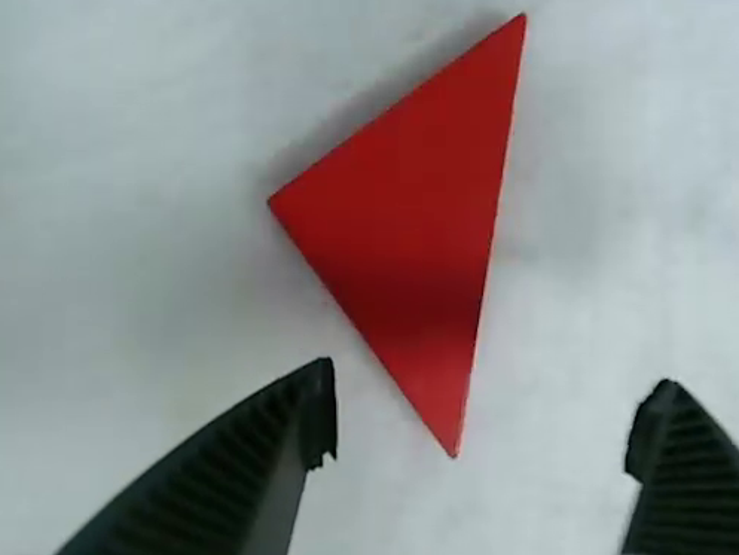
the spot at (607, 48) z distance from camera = 18 centimeters
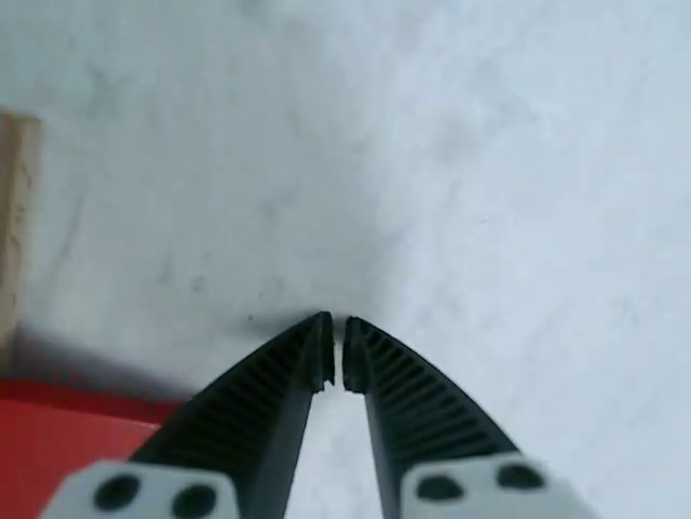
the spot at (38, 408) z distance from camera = 12 centimeters
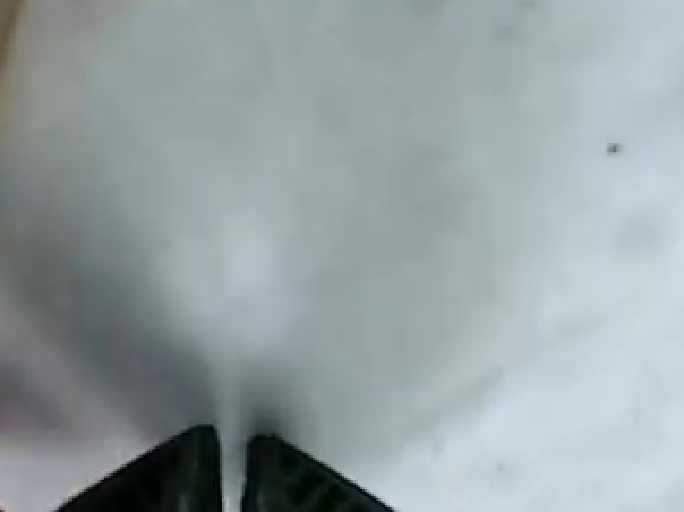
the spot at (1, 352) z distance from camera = 12 centimeters
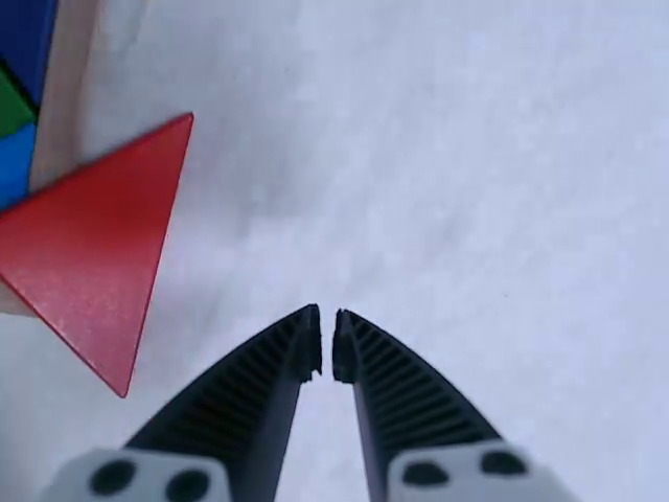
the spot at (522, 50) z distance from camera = 16 centimeters
